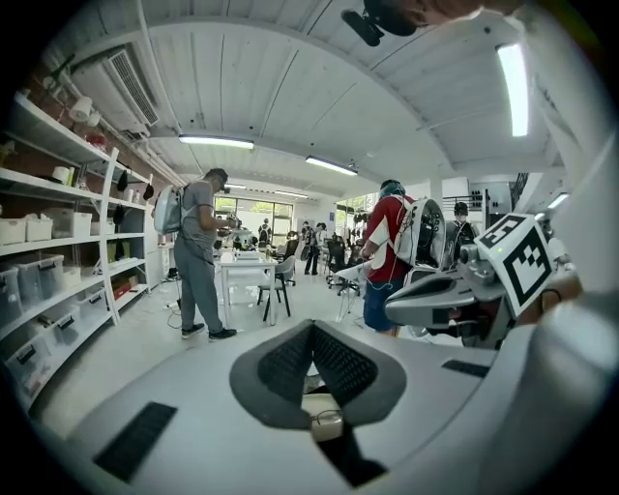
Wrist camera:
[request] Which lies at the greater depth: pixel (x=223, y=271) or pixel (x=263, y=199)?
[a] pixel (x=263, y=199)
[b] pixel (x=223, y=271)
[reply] a
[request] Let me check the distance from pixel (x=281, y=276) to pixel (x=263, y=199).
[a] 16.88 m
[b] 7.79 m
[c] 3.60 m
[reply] c
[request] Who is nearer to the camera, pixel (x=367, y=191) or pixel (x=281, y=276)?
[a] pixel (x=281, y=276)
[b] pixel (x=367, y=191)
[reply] a
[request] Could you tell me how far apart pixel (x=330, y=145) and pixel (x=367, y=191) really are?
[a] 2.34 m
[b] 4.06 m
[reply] a
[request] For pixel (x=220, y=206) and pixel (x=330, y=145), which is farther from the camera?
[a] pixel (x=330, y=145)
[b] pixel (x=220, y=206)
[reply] b
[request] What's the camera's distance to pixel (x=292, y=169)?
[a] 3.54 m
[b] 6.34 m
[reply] a
